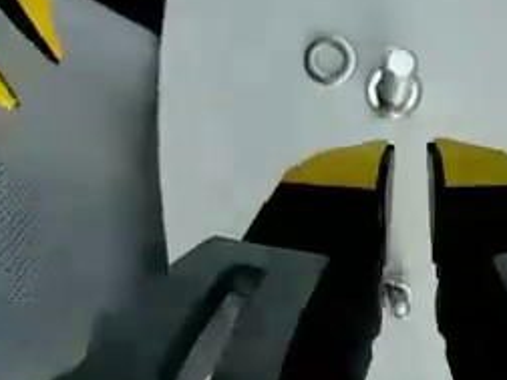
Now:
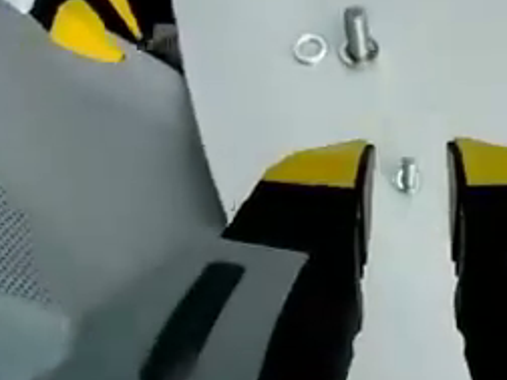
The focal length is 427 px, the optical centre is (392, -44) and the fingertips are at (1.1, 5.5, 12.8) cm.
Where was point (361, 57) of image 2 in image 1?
[394, 105]
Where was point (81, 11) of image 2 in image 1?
out of view
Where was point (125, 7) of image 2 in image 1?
[39, 3]
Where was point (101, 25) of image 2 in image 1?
out of view
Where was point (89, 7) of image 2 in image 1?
out of view
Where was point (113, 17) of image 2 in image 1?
[20, 16]
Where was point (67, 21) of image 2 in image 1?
out of view
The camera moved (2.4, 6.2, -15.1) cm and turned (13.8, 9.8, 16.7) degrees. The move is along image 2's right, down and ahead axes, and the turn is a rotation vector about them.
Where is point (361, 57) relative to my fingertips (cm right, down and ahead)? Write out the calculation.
In image 1: (394, 105)
Lens distortion: small
With the camera's turn undone = (394, 105) rotated by (-13.8, -9.8, -16.7) degrees = (382, 237)
Parallax in y = 237 - 57 = 180 px
Pixels from centre = 237 - (-44) = 281 px
Depth = (focal length · move down - pixels from centre · move ahead) / parallax = (427 · 6.2 - 281 · (-15.1)) / 180 = (2647.4 - (-4243.1)) / 180 = 6890.5 / 180 = 38.3 cm
Right of the camera ≈ -2.9 cm
Down from the camera ≈ 9.3 cm
From the fingertips = (right, down, depth) - fingertips = (-2.9, 9.3, 38.3) - (1.1, 5.5, 12.8) = (-4.0, 3.8, 25.5) cm
Between the fingers? no
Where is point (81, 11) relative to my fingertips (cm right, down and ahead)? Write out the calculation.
In image 1: out of view, so can't triangulate
Depth by eye ≈ 20.3 cm
Right of the camera ≈ -18.5 cm
Down from the camera ≈ 3.3 cm
From the fingertips = (right, down, depth) - fingertips = (-18.5, 3.3, 20.3) - (1.1, 5.5, 12.8) = (-19.6, -2.2, 7.5) cm
Between the fingers? no
